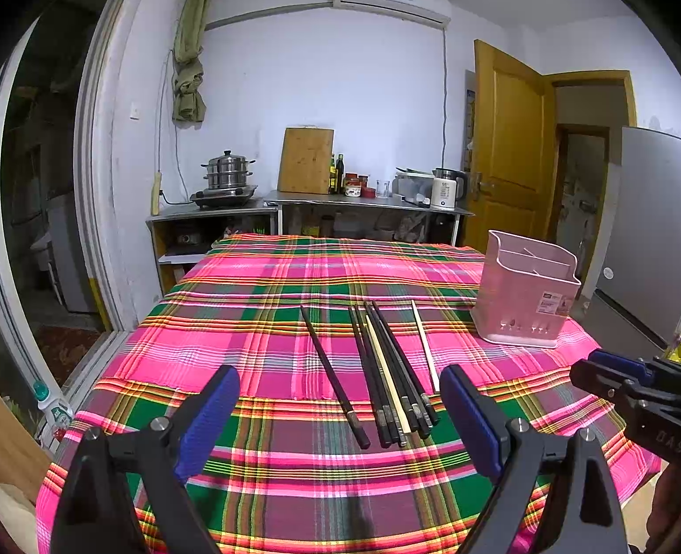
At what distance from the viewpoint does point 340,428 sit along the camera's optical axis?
0.208 m

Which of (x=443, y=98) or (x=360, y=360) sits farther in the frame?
(x=443, y=98)

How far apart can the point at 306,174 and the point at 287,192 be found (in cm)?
17.1

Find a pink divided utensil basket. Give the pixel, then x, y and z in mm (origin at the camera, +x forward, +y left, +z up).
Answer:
(525,291), at (297, -244, -16)

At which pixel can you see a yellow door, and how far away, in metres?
(507,161), 1.432 metres

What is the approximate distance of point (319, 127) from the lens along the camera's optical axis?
61.66 inches

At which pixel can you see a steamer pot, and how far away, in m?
(228, 175), 1.309 m

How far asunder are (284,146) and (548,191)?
1963mm

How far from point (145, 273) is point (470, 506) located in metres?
1.569

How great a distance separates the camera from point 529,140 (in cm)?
137.8

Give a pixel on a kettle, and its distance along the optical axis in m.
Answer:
[446,194], 1.384 m

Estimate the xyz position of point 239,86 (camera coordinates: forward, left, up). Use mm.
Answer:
(1362, 654, 1263)

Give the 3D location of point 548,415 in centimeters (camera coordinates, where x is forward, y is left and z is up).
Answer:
(20.0, -22.8, -14.5)

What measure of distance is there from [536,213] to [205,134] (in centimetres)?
240.6

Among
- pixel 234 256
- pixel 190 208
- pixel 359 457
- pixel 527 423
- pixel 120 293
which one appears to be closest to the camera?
pixel 527 423

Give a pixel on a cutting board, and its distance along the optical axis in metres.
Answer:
[306, 160], 1.589 metres

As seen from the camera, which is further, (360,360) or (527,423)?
(360,360)

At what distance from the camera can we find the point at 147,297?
1218 mm

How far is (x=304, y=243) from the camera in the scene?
2.280ft

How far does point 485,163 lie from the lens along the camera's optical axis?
1.425 m

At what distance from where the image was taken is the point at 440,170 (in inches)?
53.84

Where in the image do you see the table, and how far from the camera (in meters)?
(263, 307), 0.387 meters

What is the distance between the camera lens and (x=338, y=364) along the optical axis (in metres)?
0.287
